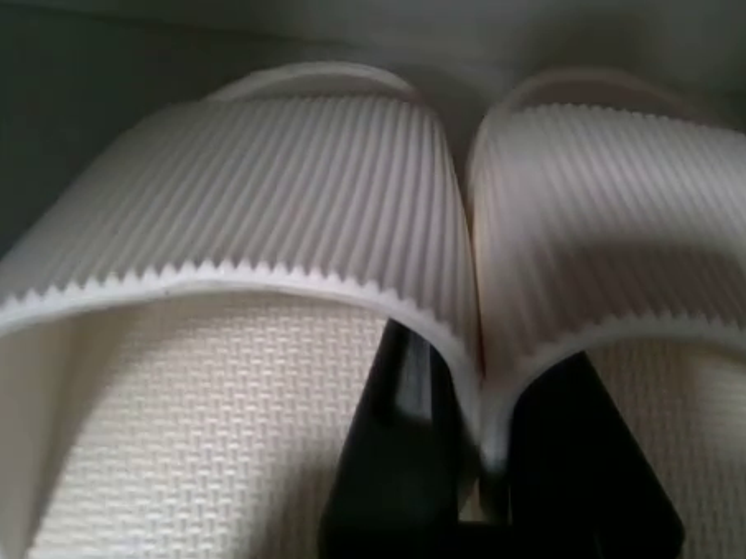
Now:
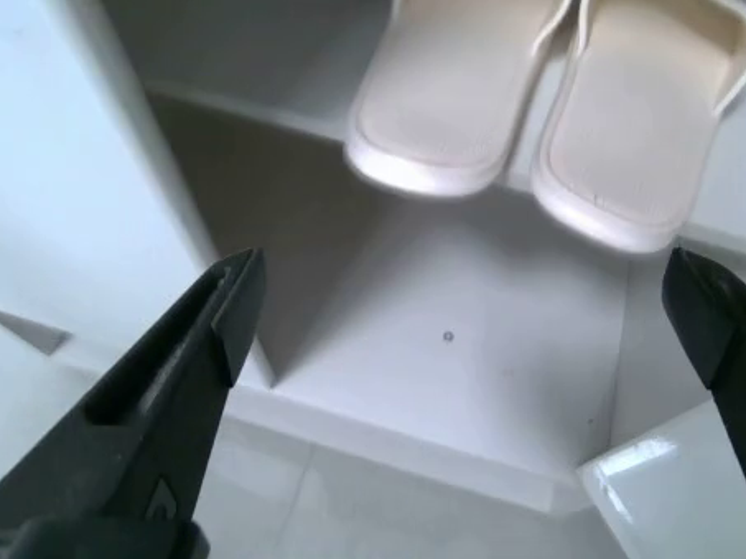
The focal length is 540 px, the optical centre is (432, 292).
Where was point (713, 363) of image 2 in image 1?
on the gripper
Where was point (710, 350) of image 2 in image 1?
on the gripper
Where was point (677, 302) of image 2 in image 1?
on the gripper
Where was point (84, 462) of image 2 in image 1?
on the gripper
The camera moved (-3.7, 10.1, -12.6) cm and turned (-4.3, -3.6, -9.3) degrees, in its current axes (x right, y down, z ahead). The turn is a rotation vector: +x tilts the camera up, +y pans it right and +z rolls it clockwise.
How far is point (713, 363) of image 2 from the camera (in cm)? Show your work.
Match in image 1: it moves with the camera, so can't triangulate
Estimated depth ≈ 10.6 cm
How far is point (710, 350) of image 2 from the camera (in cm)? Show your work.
Match in image 1: it moves with the camera, so can't triangulate
Estimated depth ≈ 10.7 cm
